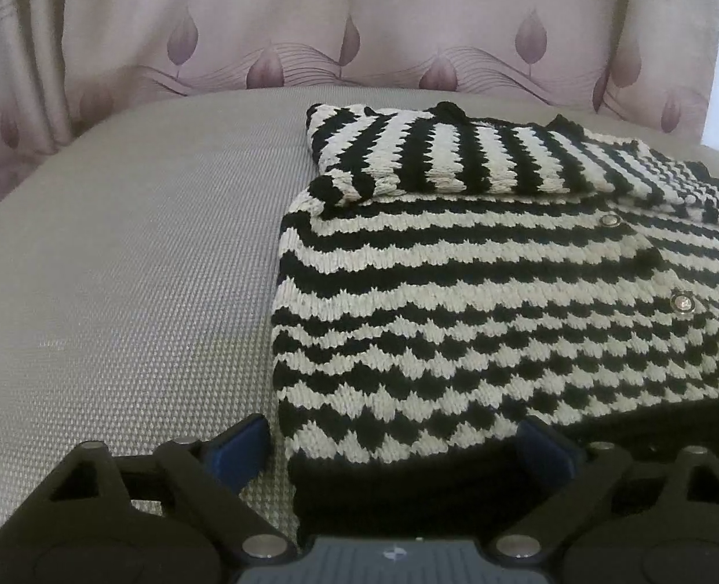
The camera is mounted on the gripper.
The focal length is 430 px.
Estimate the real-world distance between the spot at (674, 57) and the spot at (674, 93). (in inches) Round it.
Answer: About 3 inches.
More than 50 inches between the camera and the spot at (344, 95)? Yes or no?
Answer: No.
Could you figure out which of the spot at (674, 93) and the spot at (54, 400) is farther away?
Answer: The spot at (674, 93).
